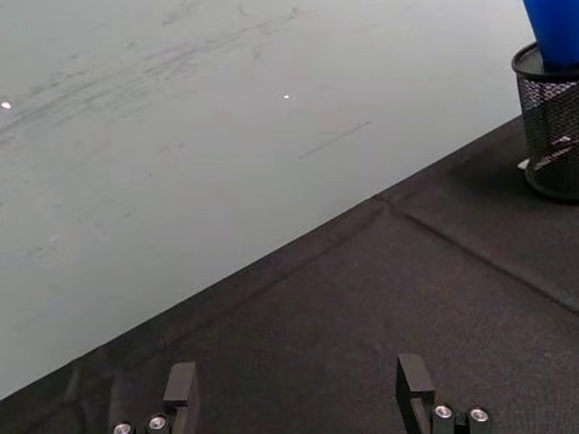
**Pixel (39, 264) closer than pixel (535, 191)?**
No.

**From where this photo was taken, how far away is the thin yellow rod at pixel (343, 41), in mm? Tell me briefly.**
I can't tell, because I don't see any thin yellow rod.

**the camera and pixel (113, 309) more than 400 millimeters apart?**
Yes.

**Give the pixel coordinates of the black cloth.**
(405, 313)

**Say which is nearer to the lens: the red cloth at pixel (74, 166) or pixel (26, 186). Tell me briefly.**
I don't see a red cloth.

